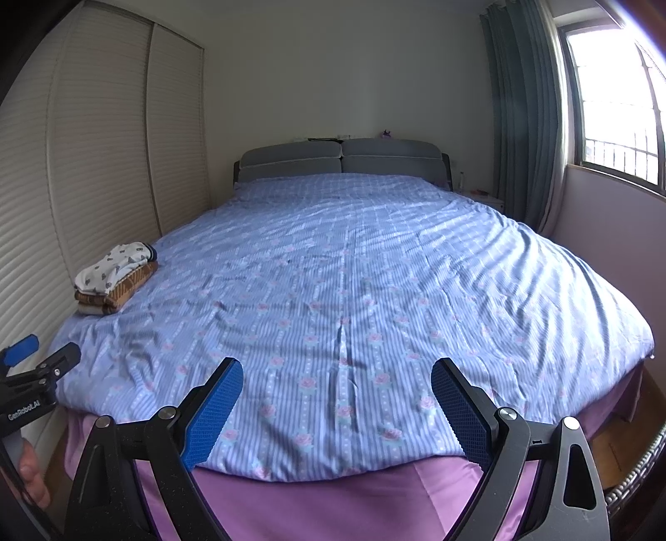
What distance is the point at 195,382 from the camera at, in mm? 258 millimeters
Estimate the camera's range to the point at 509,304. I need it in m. 0.355 meters
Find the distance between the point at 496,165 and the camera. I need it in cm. 204.9 centimeters
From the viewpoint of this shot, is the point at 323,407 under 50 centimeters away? Yes
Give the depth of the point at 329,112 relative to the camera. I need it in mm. 1986 millimeters
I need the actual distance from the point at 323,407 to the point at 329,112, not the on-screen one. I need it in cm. 246.0 centimeters
